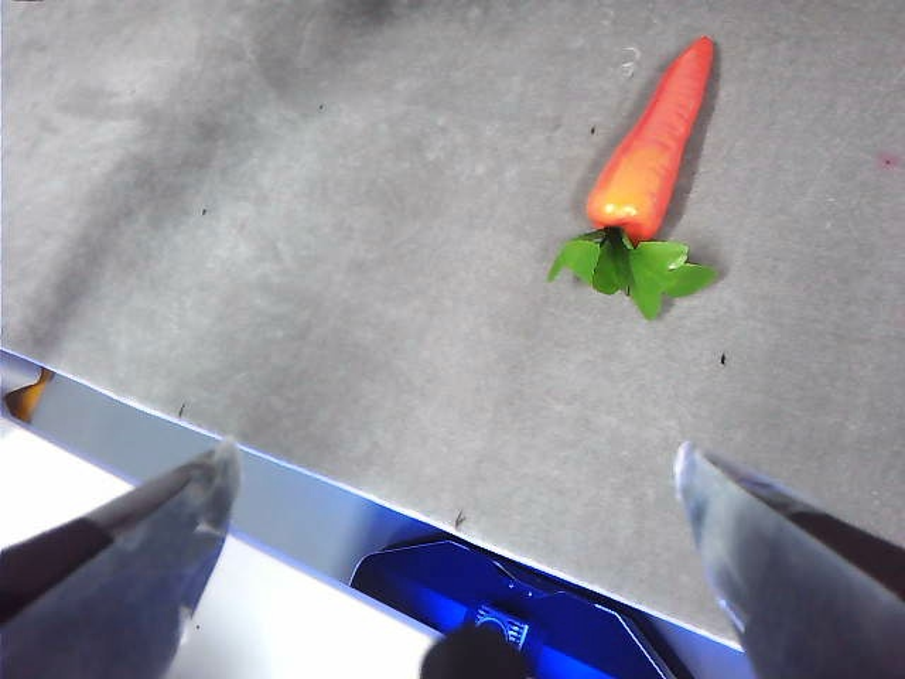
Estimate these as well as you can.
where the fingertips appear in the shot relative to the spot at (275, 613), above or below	above
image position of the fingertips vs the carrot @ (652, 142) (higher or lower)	lower
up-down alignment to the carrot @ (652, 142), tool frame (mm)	45 up
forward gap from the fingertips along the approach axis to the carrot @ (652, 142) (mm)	255
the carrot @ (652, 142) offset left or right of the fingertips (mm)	105 right
